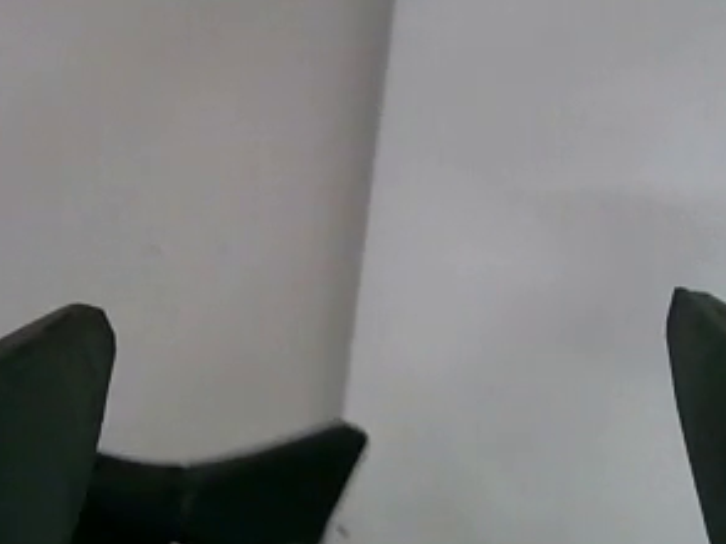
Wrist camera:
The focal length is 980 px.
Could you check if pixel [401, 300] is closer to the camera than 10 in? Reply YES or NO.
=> NO
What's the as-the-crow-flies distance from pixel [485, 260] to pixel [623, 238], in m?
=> The distance is about 0.146 m.
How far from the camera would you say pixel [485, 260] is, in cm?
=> Approximately 68.0 cm.
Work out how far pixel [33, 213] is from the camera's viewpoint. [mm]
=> The depth is 794 mm.
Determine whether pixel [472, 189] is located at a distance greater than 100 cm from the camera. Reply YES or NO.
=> NO
